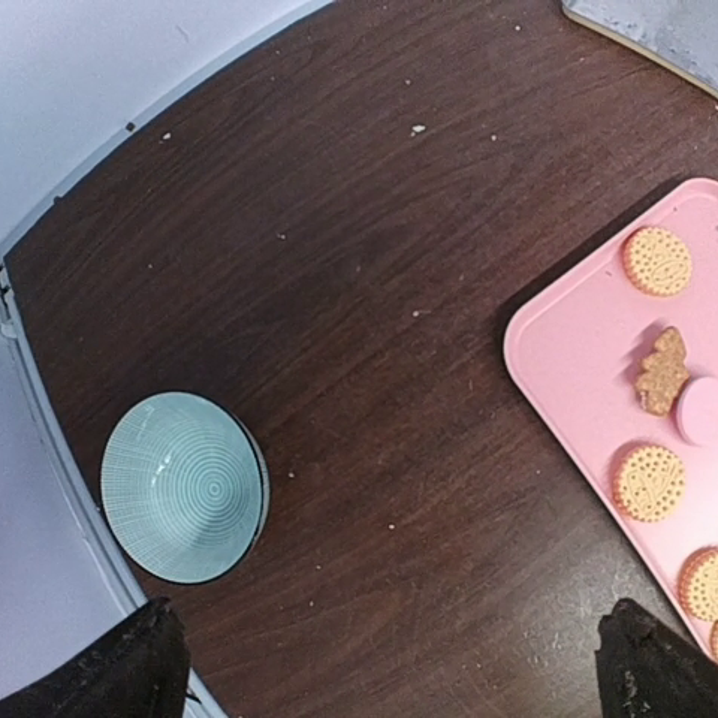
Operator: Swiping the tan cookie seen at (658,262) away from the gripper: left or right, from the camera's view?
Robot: right
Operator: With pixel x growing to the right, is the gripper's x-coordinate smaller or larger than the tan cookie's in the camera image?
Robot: smaller
